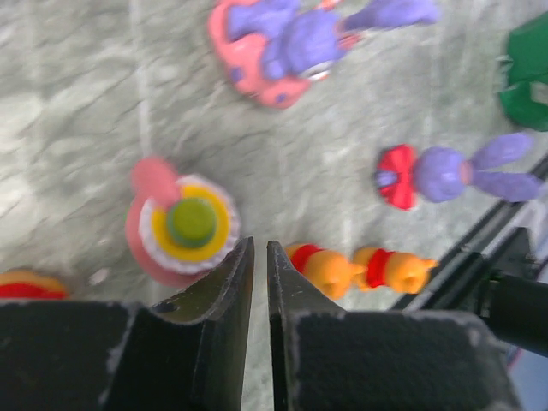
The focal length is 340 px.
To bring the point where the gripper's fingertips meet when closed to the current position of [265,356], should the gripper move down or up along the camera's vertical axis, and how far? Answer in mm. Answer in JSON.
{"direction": "down", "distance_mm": 71}

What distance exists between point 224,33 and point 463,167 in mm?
156

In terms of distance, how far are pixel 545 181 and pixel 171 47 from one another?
460 mm

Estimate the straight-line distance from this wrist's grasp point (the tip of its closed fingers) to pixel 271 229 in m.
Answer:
0.046

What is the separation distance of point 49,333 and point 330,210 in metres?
0.196

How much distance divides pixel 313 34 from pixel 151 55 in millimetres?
74

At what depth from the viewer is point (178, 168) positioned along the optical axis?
0.536 ft

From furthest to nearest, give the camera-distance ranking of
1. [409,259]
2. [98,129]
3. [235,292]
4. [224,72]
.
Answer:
1. [409,259]
2. [224,72]
3. [98,129]
4. [235,292]

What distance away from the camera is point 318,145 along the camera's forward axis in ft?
0.688

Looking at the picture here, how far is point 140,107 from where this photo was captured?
0.498 ft

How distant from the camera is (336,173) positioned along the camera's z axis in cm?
21.9

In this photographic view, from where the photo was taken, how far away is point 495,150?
183mm

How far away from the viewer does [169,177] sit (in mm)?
114

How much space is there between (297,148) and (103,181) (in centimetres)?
10.7

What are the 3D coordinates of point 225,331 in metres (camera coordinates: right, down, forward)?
(-0.012, 0.031, 0.083)

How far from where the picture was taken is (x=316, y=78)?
15.9cm

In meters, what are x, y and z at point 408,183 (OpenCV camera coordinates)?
(0.090, -0.016, 0.221)

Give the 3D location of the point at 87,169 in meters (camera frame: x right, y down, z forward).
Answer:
(-0.079, -0.016, 0.142)

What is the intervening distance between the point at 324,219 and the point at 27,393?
19.5 centimetres

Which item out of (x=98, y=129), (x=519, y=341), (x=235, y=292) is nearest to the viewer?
(x=235, y=292)

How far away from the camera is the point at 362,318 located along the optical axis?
0.108ft

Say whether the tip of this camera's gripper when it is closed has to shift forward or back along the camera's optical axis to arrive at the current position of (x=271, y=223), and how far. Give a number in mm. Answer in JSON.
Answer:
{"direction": "forward", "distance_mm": 45}

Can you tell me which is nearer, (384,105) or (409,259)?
(409,259)

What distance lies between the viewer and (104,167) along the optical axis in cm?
14.6

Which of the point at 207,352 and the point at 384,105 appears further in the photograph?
the point at 384,105

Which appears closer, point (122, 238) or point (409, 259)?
point (122, 238)

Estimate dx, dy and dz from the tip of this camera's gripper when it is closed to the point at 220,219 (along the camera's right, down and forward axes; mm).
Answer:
(-13, -13, -29)
